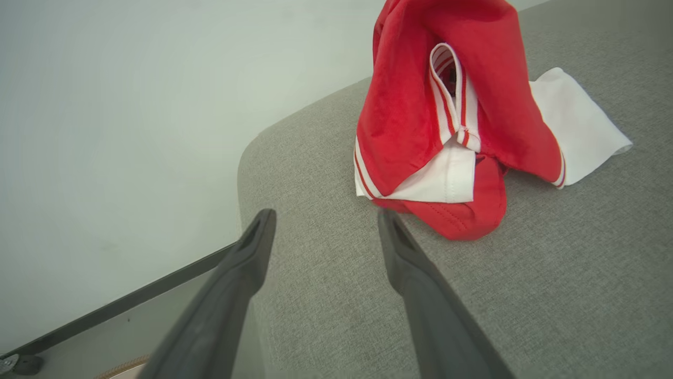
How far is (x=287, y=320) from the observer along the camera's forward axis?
20.1 centimetres

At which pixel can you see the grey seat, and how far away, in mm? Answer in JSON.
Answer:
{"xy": [552, 273], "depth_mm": 151}

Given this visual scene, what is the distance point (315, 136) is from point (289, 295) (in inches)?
8.09

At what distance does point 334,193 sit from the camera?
253mm

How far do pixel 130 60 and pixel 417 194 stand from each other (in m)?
0.49

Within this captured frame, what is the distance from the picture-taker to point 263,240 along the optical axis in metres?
0.10

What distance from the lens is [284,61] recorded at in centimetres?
45.5

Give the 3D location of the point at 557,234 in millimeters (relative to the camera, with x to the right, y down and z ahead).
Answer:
(143, 16, 163)

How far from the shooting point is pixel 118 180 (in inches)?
19.74

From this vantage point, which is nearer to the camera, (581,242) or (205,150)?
(581,242)

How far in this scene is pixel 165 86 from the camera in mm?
424

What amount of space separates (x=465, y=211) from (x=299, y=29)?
1.417 feet

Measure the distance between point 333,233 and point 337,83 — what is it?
15.36 inches

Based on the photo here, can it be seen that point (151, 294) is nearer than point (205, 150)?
No

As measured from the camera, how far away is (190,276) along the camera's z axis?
27.95 inches

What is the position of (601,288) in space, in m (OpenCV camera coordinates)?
(0.150, 0.045, 0.139)

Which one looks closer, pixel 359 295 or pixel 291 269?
pixel 359 295

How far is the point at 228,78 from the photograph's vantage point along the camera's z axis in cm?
44.6
